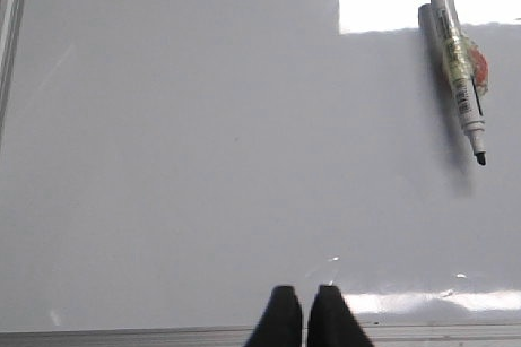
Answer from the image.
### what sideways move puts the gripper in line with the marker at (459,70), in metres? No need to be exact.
Around 0.10 m right.

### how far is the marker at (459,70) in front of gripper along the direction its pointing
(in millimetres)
255 mm more.

